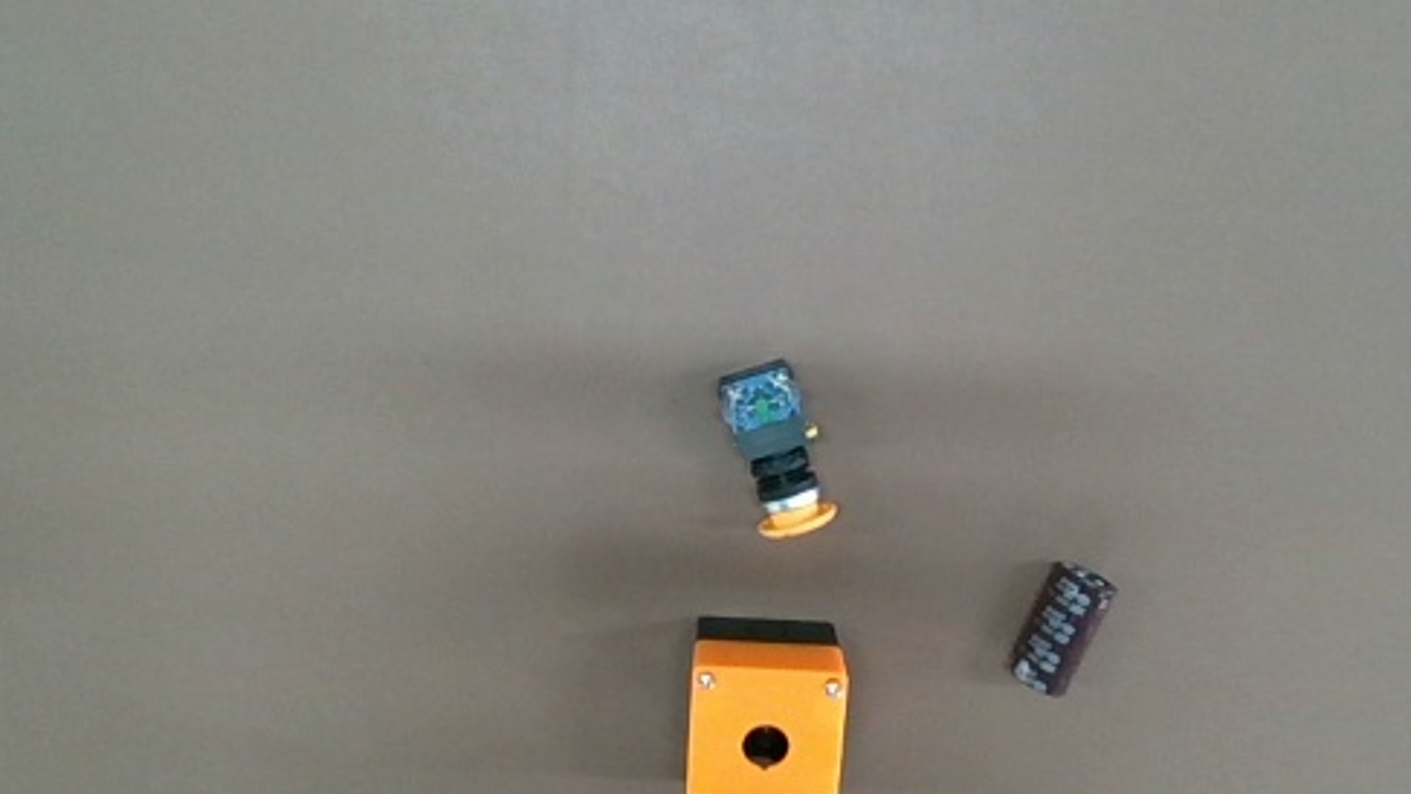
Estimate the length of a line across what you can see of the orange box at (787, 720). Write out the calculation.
Physical size ≈ 7.1 cm
Endpoints: (692, 717), (845, 723)
Size in the image = √((845 − 692)² + (723 − 717)²) = 153 px
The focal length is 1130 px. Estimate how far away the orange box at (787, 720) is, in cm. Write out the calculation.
Distance from the camera = focal length × physical size / size in the image = 1130 × 7.1 / 153 = 52.4 cm
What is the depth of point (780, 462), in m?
0.525
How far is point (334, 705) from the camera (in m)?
0.581
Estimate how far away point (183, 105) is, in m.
0.507
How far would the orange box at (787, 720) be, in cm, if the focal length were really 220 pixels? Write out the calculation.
Distance from the camera = focal length × physical size / size in the image = 220 × 7.1 / 153 = 10.2 cm
